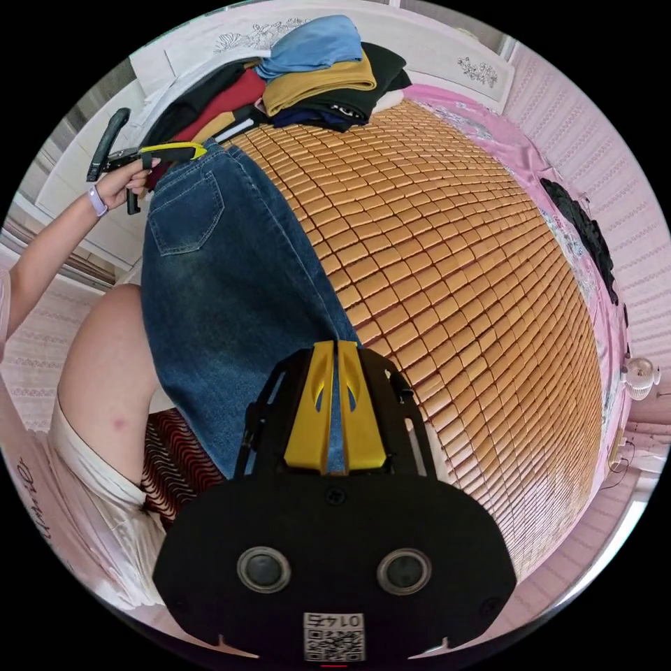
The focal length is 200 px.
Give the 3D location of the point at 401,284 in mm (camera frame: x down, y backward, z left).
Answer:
(-86, -284, -102)

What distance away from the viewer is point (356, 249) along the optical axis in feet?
0.938

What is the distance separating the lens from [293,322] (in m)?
0.263

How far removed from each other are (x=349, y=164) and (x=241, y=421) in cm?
52.4

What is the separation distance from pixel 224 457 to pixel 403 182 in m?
0.598

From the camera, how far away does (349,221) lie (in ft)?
0.964

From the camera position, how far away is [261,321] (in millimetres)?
260

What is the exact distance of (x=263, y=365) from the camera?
0.837 ft

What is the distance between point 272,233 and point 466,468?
0.523m

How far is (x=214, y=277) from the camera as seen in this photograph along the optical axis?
0.262 metres

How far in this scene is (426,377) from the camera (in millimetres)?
273

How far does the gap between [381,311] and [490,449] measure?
1.103 ft

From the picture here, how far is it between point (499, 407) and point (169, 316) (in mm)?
601

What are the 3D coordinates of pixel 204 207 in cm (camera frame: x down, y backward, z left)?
(-25.5, -27.2, 25.2)

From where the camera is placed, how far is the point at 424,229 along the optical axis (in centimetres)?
29.8

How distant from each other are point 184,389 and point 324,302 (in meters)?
0.254

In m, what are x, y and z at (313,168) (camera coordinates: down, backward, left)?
(-0.359, -0.311, 0.046)

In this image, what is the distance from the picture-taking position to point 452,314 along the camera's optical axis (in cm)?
28.7
